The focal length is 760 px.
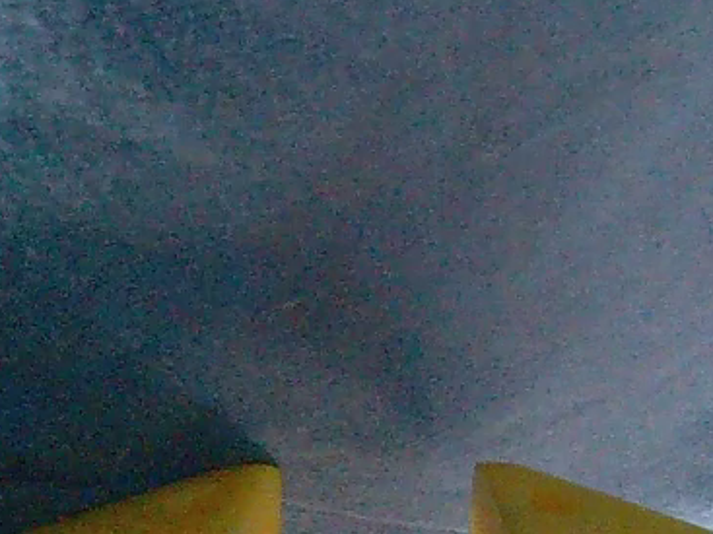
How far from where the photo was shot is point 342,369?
86 millimetres

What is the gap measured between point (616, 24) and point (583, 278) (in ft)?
0.110

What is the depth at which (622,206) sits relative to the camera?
91mm

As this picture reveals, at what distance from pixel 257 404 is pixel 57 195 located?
33 mm

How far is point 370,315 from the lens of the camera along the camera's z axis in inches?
3.27

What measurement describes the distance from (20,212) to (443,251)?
4.3 centimetres

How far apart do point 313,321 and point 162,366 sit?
0.016m

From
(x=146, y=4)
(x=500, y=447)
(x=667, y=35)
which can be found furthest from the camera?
(x=500, y=447)

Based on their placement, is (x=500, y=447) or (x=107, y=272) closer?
(x=107, y=272)

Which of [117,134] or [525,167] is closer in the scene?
[117,134]

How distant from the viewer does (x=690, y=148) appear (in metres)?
0.090

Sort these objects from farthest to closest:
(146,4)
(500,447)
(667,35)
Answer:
(500,447) → (667,35) → (146,4)

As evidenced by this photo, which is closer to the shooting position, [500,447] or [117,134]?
[117,134]

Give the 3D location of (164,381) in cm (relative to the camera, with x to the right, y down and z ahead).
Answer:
(-1.9, 1.1, 7.6)

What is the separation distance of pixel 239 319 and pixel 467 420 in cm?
3.9

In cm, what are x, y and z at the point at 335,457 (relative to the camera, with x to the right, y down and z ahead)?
(-0.3, 2.3, 9.4)

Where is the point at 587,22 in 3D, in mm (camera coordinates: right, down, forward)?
(23, -24, 73)

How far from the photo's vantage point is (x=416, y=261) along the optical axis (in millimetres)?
82

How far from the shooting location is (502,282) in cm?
8.9

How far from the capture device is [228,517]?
0.250 feet

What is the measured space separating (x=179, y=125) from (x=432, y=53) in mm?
24

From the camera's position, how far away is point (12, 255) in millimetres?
62

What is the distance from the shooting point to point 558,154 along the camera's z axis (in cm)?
8.1
